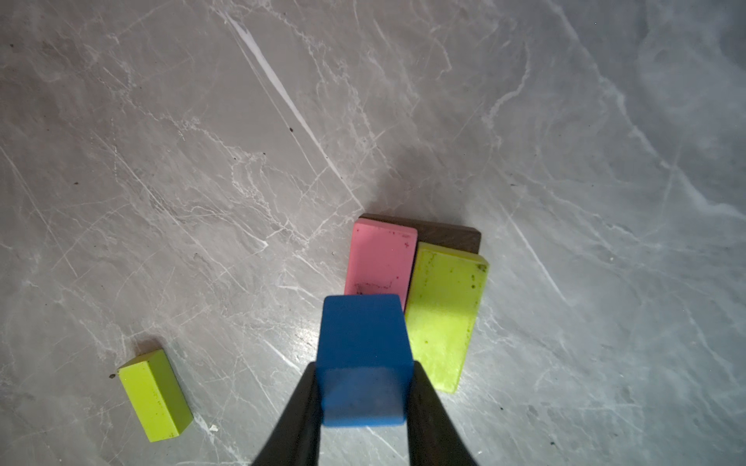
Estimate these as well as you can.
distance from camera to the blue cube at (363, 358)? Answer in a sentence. Seen from the camera, the blue cube at (363, 358) lies at a depth of 8.1 centimeters.
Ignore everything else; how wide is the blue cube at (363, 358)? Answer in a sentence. The real width of the blue cube at (363, 358) is roughly 3.0 centimeters.
